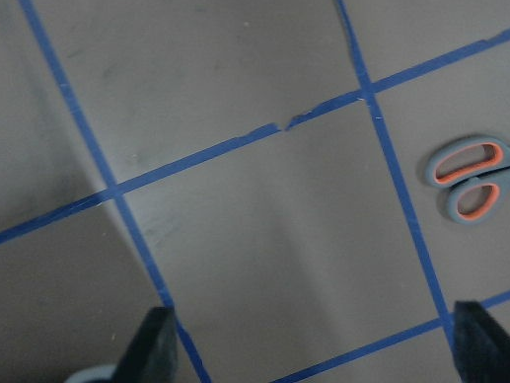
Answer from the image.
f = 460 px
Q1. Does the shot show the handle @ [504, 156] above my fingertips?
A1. Yes.

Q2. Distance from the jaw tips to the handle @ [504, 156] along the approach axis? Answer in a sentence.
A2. Looking down the gripper's axis, the fingertips are behind the handle @ [504, 156] by 258 mm.

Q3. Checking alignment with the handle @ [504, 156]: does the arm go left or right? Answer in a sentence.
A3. Horizontally, the handle @ [504, 156] is offset from the gripper to the right.

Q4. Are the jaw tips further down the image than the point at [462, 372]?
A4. No.

